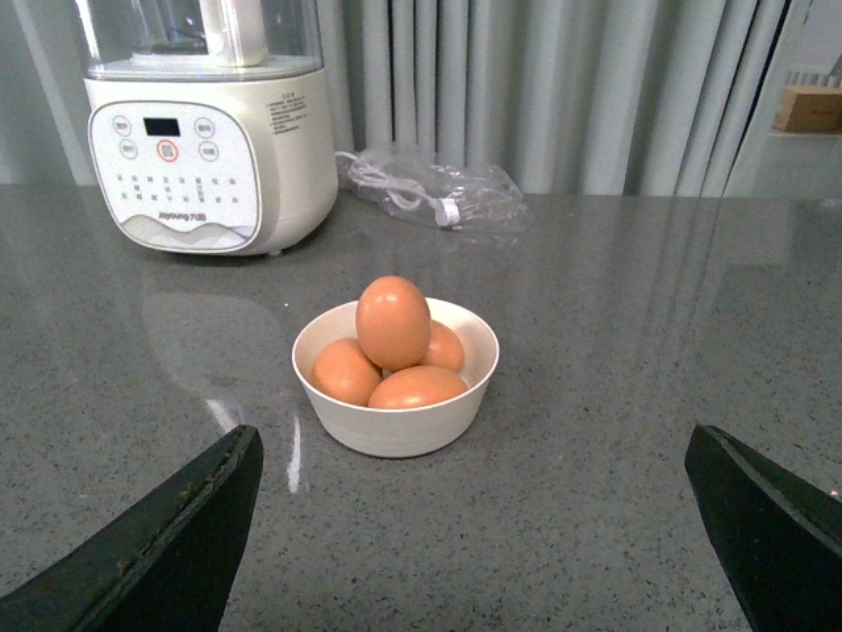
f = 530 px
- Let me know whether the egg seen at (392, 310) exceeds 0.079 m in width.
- no
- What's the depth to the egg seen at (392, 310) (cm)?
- 27.8 cm
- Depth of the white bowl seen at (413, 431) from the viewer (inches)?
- 10.5 in
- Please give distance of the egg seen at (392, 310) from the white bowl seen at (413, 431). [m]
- 0.064 m
